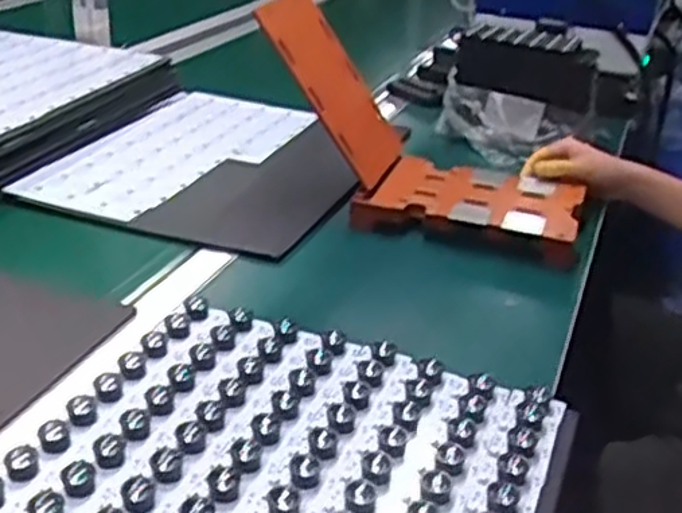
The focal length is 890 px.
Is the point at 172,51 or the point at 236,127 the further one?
the point at 172,51

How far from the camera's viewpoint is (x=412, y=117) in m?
1.489

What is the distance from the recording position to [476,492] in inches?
24.35

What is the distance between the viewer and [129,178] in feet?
3.582

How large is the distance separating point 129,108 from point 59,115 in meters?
0.157

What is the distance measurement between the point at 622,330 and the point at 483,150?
35.5 cm

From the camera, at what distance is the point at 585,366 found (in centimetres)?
102.6

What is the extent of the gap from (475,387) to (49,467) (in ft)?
1.078

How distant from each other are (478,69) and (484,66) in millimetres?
14

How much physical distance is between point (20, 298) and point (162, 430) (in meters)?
0.215

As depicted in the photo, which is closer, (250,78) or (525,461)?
(525,461)

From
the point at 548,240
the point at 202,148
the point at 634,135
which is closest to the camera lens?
the point at 548,240

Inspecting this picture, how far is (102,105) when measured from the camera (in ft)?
3.897

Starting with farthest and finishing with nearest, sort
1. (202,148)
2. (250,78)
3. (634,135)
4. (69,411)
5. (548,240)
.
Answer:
1. (634,135)
2. (250,78)
3. (202,148)
4. (548,240)
5. (69,411)

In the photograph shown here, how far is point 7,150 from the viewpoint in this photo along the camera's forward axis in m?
1.020

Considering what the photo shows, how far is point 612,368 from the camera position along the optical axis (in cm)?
101.2

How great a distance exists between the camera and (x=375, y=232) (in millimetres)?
1018

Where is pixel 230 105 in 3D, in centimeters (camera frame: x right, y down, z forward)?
(-16.8, -22.9, 136.1)

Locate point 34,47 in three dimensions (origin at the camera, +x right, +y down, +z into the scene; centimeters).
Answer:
(-47.7, -32.4, 139.6)

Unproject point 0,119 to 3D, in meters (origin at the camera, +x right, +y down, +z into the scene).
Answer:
(-0.408, -0.165, 1.075)

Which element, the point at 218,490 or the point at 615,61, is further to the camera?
the point at 615,61

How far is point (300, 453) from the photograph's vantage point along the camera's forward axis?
63.5 cm
